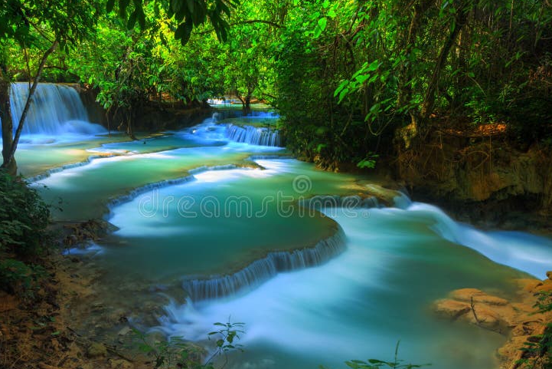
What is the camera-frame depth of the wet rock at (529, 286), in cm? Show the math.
Opposite edges: (517, 284), (542, 284)
Physical span across the line of sight: about 36.1 cm
Span in pixels = 542 - 517 = 25 px
Focal length: about 380 px
Depth = focal length * physical span / span in pixels = 380 * 36.1 / 25 = 548.7 cm
